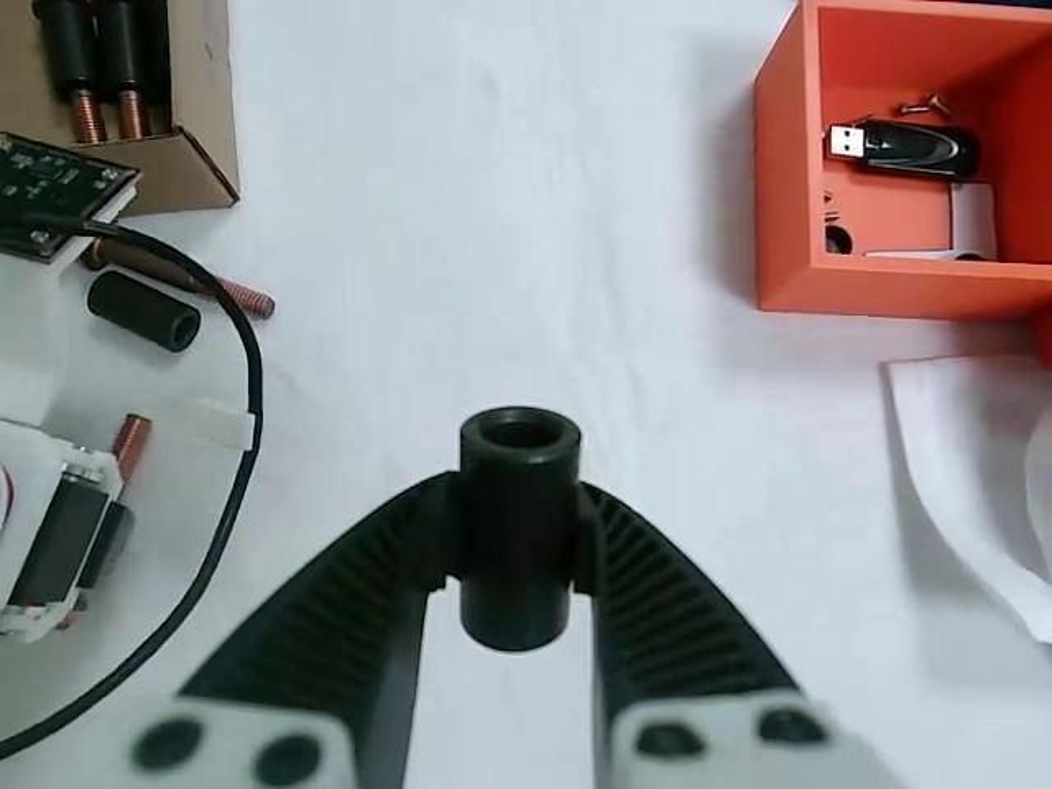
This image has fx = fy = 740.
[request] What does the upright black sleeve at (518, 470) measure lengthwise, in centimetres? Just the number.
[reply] 4.6
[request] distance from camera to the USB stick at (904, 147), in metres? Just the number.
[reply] 0.294
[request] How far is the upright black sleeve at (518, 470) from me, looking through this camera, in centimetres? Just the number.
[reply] 12.4
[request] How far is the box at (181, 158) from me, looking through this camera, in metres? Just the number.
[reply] 0.255
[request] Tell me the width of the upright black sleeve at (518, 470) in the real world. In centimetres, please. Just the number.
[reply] 2.1
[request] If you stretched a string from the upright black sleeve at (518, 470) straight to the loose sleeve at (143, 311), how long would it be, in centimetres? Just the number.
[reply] 20.3
